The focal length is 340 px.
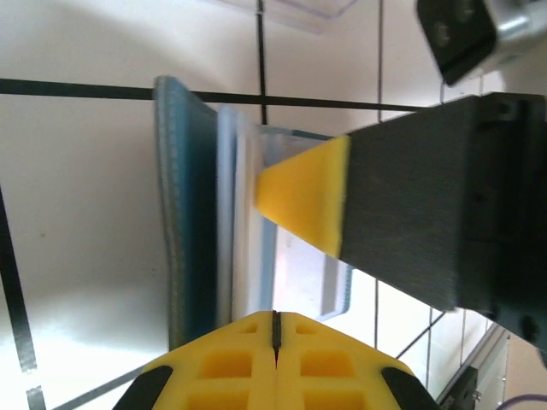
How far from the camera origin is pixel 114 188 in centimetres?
11.2

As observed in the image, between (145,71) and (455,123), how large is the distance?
3.82 inches

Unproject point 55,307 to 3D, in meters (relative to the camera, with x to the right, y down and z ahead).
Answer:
(-0.067, 0.031, 0.104)

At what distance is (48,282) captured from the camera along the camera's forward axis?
0.334 ft

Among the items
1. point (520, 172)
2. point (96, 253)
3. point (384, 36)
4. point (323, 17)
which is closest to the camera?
point (520, 172)

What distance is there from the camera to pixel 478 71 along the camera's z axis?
0.127 m

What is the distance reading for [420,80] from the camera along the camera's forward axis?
0.824ft

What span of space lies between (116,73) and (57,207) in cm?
4.6

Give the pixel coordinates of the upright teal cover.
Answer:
[178, 222]

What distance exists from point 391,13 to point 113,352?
238 millimetres

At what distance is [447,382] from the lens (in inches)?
14.95

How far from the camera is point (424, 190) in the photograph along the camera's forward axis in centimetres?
8.7

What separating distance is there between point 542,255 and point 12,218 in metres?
0.142

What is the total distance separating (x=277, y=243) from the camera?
0.148m

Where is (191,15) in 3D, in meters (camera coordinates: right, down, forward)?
(-0.030, -0.070, 0.123)

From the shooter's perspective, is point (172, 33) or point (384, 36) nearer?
point (172, 33)

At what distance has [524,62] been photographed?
0.394 feet

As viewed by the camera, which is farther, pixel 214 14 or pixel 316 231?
pixel 214 14
